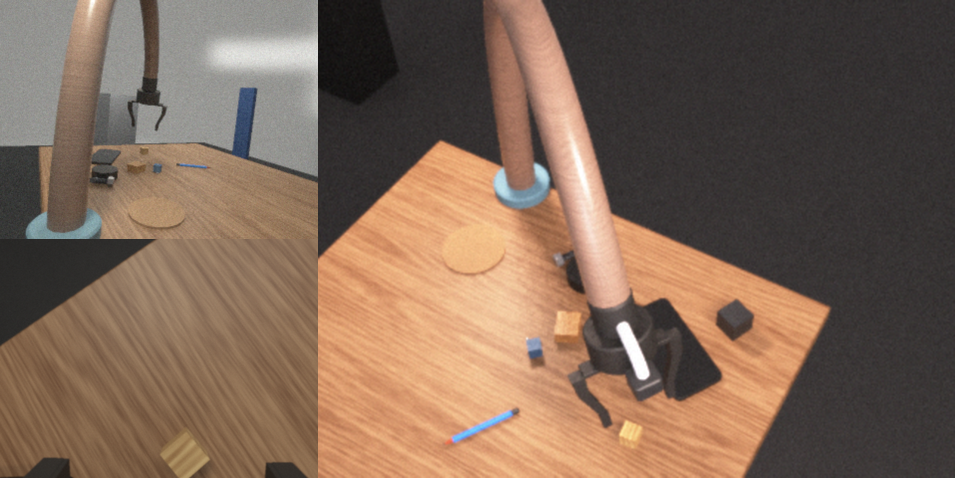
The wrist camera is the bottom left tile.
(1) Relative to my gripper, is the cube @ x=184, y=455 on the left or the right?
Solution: right
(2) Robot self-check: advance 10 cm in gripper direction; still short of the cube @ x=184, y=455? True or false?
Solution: False.
